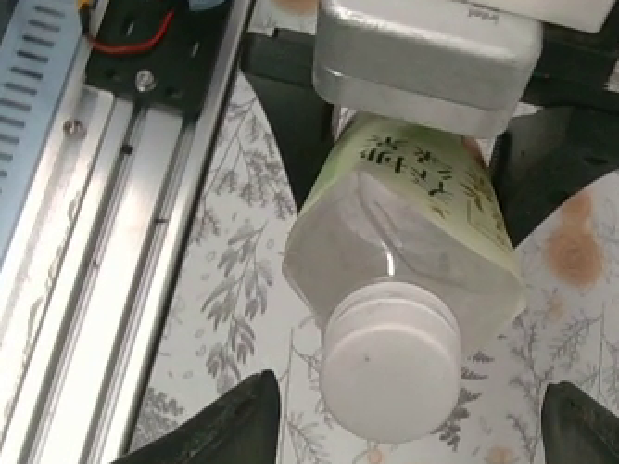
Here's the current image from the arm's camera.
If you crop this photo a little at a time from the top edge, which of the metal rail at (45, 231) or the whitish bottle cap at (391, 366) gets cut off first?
the metal rail
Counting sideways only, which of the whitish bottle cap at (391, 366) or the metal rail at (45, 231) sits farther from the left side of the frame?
the whitish bottle cap
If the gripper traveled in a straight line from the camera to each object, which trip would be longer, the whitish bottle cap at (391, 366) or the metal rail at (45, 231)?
the metal rail
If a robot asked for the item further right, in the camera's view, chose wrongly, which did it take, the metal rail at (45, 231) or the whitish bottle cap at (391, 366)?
the metal rail
